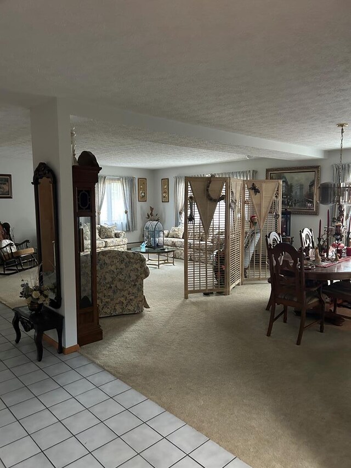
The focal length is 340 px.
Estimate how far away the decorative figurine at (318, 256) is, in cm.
435.2
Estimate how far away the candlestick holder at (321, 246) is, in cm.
476.6
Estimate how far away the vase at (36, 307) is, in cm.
348.0
